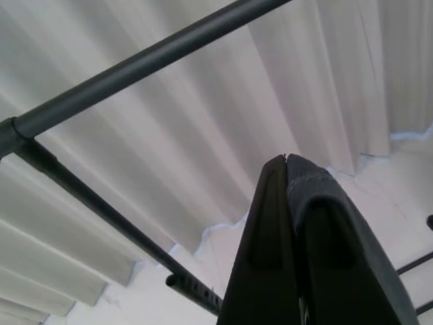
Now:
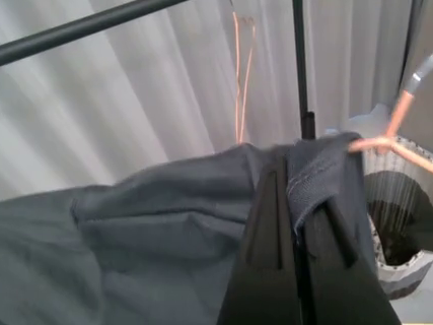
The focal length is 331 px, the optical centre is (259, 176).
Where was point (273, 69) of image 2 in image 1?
[426, 22]
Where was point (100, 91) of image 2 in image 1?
[226, 64]
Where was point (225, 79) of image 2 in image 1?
[365, 40]
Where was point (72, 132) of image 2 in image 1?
[198, 109]
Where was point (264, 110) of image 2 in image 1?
[406, 74]
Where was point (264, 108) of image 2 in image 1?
[407, 72]
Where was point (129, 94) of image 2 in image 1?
[256, 65]
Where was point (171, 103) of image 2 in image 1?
[300, 72]
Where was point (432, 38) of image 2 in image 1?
out of view
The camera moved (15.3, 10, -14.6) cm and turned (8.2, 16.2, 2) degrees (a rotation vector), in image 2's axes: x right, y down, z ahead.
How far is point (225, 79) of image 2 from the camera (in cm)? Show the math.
In image 1: (365, 40)
Lens distortion: small
Without the rotation = (365, 40) rotated by (-8.2, -16.2, -2) degrees = (262, 96)
Parallax in x = 262 - 225 = 37 px
Pixels from centre = 262 - 259 = 3 px
Depth = (focal length * move right - pixels from centre * move ahead) / parallax = (331 * 15.3 - 3 * (-14.6)) / 37 = (5064.3 - (-43.8)) / 37 = 5108.1 / 37 = 138.1 cm
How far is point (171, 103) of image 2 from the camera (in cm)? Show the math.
In image 1: (300, 72)
Lens distortion: small
Without the rotation = (300, 72) rotated by (-8.2, -16.2, -2) degrees = (203, 122)
Parallax in x = 203 - 171 = 32 px
Pixels from centre = 203 - 259 = -56 px
Depth = (focal length * move right - pixels from centre * move ahead) / parallax = (331 * 15.3 - (-56) * (-14.6)) / 32 = (5064.3 - 817.6) / 32 = 4246.7 / 32 = 132.7 cm
